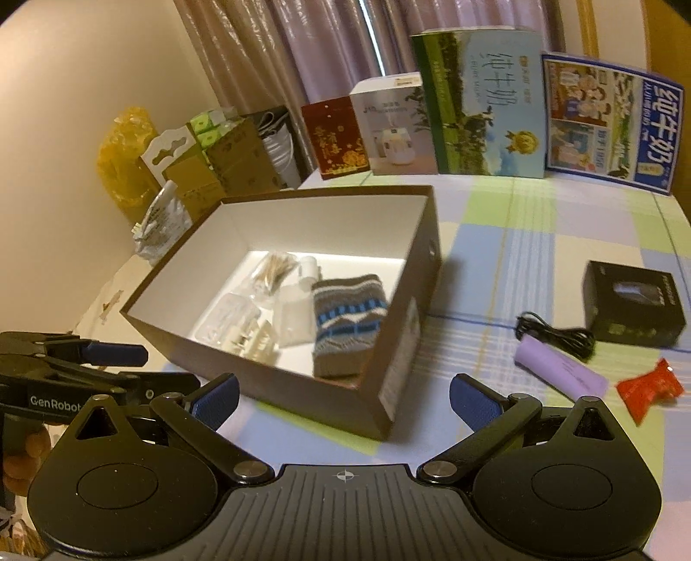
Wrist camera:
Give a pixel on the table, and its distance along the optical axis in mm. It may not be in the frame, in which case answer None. column 540, row 241, 387 mm
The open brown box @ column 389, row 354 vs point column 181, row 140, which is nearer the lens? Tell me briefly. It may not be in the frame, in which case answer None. The open brown box @ column 389, row 354, by the look of it.
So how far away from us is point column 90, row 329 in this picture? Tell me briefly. Estimated at 1124 mm.
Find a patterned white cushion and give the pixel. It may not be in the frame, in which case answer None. None
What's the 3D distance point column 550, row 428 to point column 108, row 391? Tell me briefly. Close to 184 mm.
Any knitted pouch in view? Yes.
